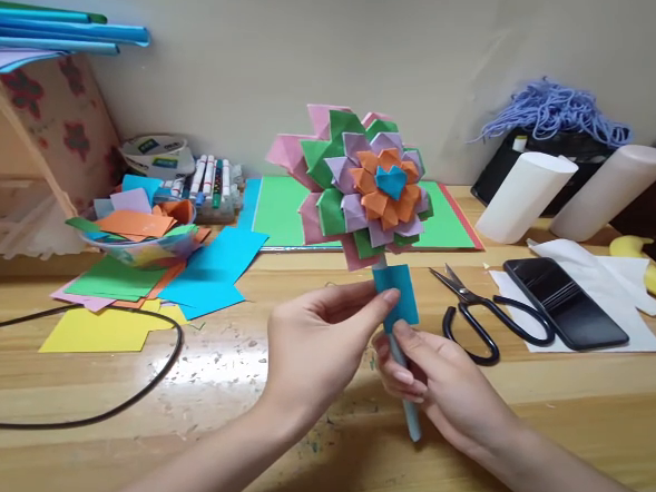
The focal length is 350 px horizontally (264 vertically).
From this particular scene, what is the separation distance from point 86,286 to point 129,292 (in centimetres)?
4.8

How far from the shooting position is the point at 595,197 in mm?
447

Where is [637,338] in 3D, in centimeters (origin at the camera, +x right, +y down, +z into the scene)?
(33.7, 13.4, 36.7)

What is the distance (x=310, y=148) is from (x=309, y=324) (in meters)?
0.133

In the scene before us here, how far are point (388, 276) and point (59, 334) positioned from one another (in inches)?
12.83

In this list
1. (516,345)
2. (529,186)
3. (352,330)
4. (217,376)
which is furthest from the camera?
(529,186)

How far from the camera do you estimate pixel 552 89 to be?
0.436 metres

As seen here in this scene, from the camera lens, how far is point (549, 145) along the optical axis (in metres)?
0.449

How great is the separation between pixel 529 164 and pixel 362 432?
40.5cm

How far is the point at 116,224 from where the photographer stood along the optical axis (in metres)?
0.376

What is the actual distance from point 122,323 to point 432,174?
0.527 meters

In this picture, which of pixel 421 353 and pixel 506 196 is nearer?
pixel 421 353

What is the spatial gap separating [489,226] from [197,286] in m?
0.395

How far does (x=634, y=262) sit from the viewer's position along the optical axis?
438 millimetres

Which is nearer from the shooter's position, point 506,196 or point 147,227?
point 147,227

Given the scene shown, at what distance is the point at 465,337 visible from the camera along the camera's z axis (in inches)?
14.01

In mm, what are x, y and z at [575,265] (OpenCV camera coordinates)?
(317, 34, 435)

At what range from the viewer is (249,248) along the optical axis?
1.457 ft

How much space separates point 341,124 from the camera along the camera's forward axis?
0.203 m

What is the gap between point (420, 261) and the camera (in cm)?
44.4

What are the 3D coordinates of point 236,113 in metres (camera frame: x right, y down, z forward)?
(-0.123, -0.238, 0.484)

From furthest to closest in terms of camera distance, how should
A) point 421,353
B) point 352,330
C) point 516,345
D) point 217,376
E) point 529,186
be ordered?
point 529,186 → point 516,345 → point 217,376 → point 421,353 → point 352,330

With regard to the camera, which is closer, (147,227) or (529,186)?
(147,227)
